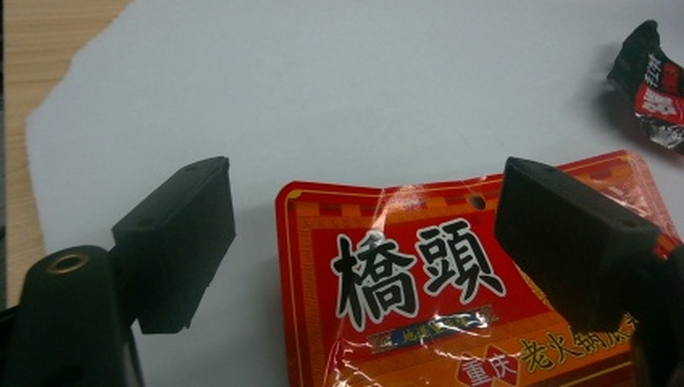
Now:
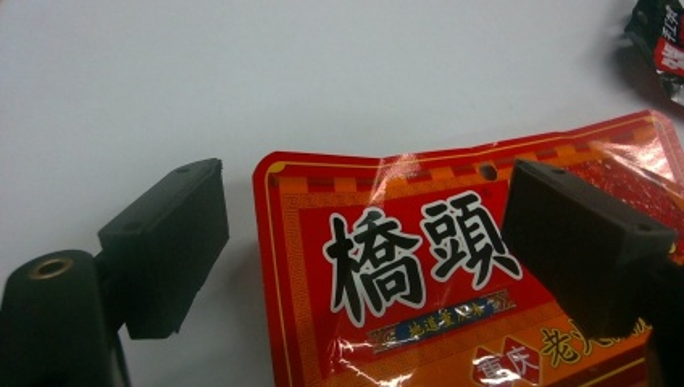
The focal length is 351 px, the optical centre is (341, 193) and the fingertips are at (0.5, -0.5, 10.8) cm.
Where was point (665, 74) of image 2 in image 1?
[644, 117]
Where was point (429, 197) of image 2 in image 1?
[424, 223]
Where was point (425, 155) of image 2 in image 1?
[421, 186]
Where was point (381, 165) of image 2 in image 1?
[382, 194]
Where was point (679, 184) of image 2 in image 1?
[655, 216]
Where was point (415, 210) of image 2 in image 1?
[411, 233]
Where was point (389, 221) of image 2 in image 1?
[388, 242]
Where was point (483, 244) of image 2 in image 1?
[470, 264]
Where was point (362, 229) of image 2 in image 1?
[364, 248]
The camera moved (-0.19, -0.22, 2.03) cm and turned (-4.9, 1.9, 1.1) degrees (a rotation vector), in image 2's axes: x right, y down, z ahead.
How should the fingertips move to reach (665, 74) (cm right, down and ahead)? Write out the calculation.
In image 1: (644, 117)
Lens distortion: small
Corrected for the turn = (644, 117) rotated by (4.9, -1.9, -1.1) degrees = (629, 82)
Shift in x = 629 - 665 = -36 px
Pixels from centre = 629 - 341 = 288 px
Depth = (focal length × move right - pixels from centre × move ahead) / shift = (351 × (-0.19) - 288 × 2.03) / (-36) = (-66.69 - 584.64) / (-36) = -651.33 / (-36) = 18.1 cm
Right of the camera = (x - centre x) × depth / focal length = (665 - 341) × 18.1 / 351 = 16.7 cm
Down from the camera = (y - centre y) × depth / focal length = (74 - 193) × 18.1 / 351 = -6.1 cm
Offset = (right, down, depth) - fingertips = (16.7, -6.1, 18.1) - (0.5, -0.5, 10.8) = (16.2, -5.6, 7.3) cm
If I closed now, would that point be between the fingertips? no
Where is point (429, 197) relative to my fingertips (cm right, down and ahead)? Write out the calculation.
In image 1: (424, 223)
Lens distortion: small
Corrected for the turn = (424, 223) rotated by (4.9, -1.9, -1.1) degrees = (412, 191)
Shift in x = 412 - 429 = -17 px
Pixels from centre = 412 - 341 = 71 px
Depth = (focal length × move right - pixels from centre × move ahead) / shift = (351 × (-0.19) - 71 × 2.03) / (-17) = (-66.69 - 144.13) / (-17) = -210.82 / (-17) = 12.4 cm
Right of the camera = (x - centre x) × depth / focal length = (429 - 341) × 12.4 / 351 = 3.1 cm
Down from the camera = (y - centre y) × depth / focal length = (197 - 193) × 12.4 / 351 = 0.1 cm
Offset = (right, down, depth) - fingertips = (3.1, 0.1, 12.4) - (0.5, -0.5, 10.8) = (2.6, 0.6, 1.6) cm
If I closed now, would that point be between the fingertips? maybe
